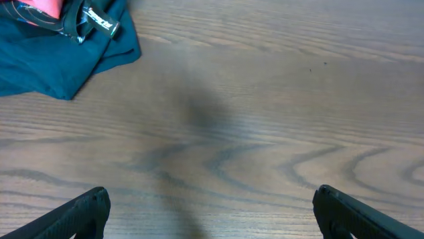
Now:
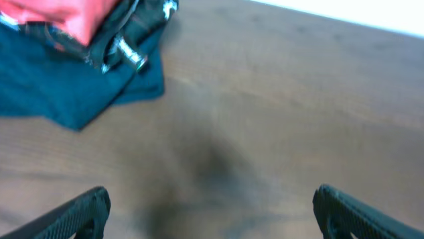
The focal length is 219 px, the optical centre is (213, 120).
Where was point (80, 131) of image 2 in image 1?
[72, 100]
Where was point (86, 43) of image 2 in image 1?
[56, 16]
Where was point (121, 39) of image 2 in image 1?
[89, 7]
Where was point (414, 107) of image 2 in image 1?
[374, 37]
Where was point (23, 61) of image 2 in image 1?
[1, 41]
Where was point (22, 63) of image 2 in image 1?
[0, 43]
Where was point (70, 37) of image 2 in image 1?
[39, 11]
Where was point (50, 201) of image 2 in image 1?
[64, 160]
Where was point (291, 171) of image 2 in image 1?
[261, 109]
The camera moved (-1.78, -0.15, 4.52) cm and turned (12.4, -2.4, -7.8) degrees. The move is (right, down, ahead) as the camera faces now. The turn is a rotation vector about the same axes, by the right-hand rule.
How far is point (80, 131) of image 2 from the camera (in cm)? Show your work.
In image 1: (72, 100)
Lens distortion: small
Without the rotation = (72, 100) rotated by (-12.4, 2.4, 7.8) degrees = (86, 129)
Shift in x = 86 - 80 = 6 px, too small to triangulate
Depth ~ 29.0 cm
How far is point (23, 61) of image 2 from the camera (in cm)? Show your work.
In image 1: (1, 41)
Lens distortion: small
Without the rotation = (1, 41) rotated by (-12.4, 2.4, 7.8) degrees = (39, 69)
Shift in x = 39 - 23 = 16 px
Pixels from centre = 39 - 213 = -174 px
Depth = (focal length * move right - pixels from centre * move ahead) / shift = (219 * (-1.78) - (-174) * 4.52) / 16 = (-389.82 - (-786.48)) / 16 = 396.66 / 16 = 24.8 cm
